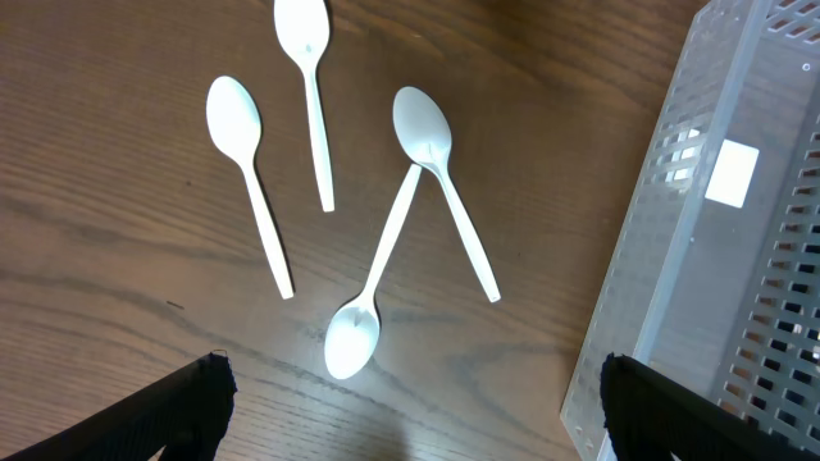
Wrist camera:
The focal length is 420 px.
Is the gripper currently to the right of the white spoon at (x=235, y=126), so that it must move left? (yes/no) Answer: yes
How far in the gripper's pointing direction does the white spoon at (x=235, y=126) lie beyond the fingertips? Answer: 23.0 cm
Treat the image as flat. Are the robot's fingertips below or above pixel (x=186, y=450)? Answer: above
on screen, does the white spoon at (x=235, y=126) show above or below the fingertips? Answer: above
